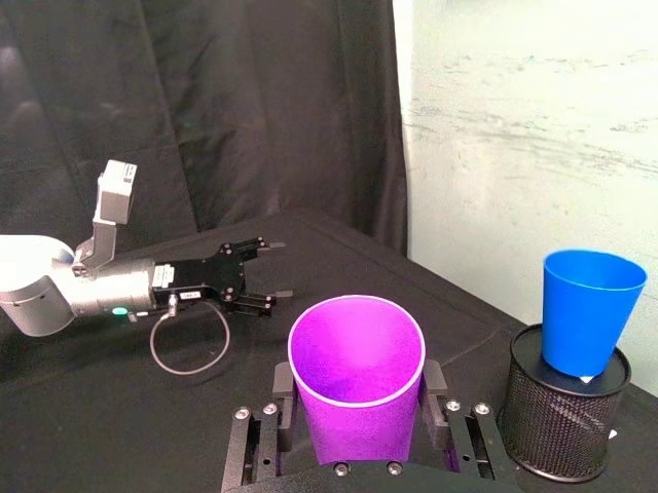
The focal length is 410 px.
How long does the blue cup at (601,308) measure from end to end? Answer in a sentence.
The length of the blue cup at (601,308) is about 9.4 cm.
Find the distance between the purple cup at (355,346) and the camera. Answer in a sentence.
The purple cup at (355,346) sits 17.4 cm from the camera.
